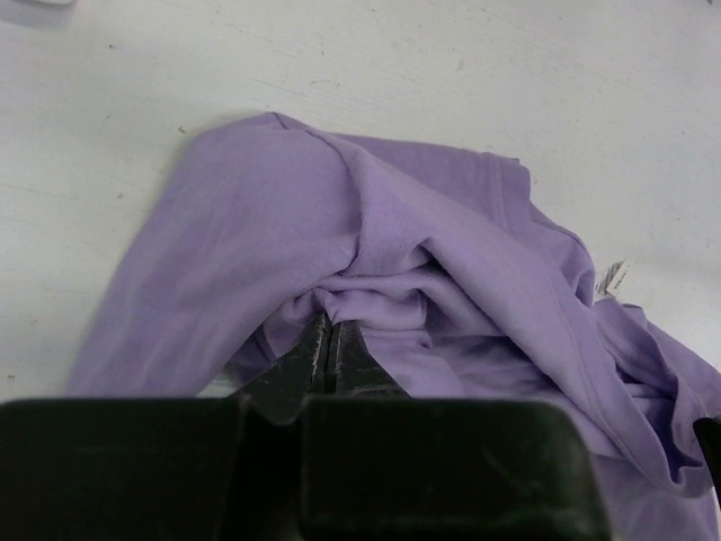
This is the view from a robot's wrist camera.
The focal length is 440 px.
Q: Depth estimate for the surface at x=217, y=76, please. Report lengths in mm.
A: 220 millimeters
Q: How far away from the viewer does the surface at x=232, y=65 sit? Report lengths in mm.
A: 223 millimeters
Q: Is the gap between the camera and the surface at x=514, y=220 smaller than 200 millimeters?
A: No
